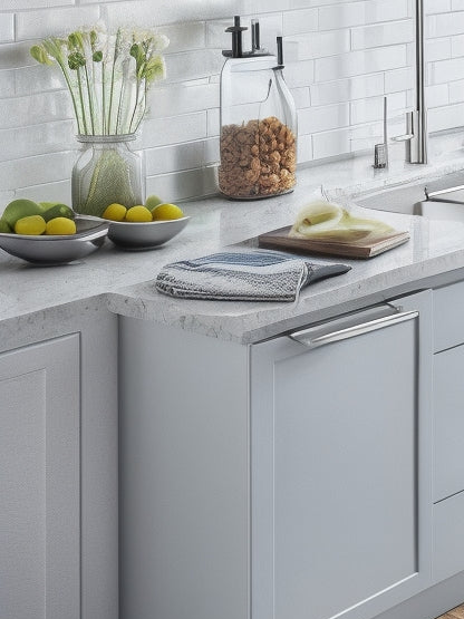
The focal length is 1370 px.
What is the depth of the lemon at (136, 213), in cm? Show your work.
Opposite edges: (125, 215), (152, 215)
Real size ≈ 5.7 cm
Size in pixels = 152 - 125 = 27 px
Depth = focal length × real size / size in pixels = 1370 × 5.7 / 27 = 289.2 cm
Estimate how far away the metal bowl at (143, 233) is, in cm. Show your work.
Opposite edges: (106, 235), (184, 229)
Real size ≈ 16.2 cm
Size in pixels = √((184 - 106)² + (235 - 229)²) = 78 px
Depth = focal length × real size / size in pixels = 1370 × 16.2 / 78 = 284.5 cm
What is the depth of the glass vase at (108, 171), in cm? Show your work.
Opposite edges: (101, 136), (101, 216)
Real size ≈ 17.5 cm
Size in pixels = 216 - 136 = 80 px
Depth = focal length × real size / size in pixels = 1370 × 17.5 / 80 = 299.7 cm
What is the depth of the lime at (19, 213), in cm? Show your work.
Opposite edges: (0, 224), (37, 203)
Real size ≈ 8.6 cm
Size in pixels = √((37 - 0)² + (224 - 203)²) = 43 px
Depth = focal length × real size / size in pixels = 1370 × 8.6 / 43 = 274.0 cm
